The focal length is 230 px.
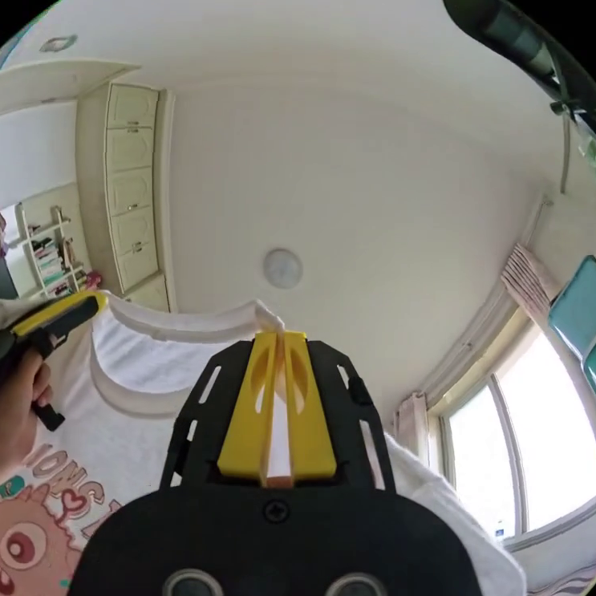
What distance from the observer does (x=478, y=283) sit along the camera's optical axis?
1764 millimetres

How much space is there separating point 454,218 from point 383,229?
0.640m

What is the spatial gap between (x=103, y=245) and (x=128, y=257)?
0.317 meters

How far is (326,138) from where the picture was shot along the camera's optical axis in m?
1.629

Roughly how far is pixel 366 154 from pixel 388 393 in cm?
266.8

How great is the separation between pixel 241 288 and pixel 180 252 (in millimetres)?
855

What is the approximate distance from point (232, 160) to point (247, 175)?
214mm

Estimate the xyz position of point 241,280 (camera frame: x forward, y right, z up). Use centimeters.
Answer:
(246.3, -61.7, 20.7)

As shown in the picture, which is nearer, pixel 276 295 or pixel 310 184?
pixel 310 184

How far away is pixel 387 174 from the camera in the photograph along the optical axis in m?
1.657

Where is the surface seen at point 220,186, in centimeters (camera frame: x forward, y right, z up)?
(199.2, -71.2, 109.7)

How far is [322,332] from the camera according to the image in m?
2.504

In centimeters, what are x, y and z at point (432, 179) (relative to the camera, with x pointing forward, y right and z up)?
(156.3, 109.5, 99.9)

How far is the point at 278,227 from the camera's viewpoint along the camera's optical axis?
2.094 metres

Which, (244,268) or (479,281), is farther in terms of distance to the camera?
(244,268)

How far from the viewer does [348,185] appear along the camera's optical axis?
1779 millimetres

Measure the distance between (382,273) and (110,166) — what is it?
2.676m

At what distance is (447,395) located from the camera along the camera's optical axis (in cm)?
204.6

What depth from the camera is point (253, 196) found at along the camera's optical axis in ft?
6.531

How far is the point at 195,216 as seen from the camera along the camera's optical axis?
7.187 feet

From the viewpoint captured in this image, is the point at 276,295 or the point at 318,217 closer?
the point at 318,217
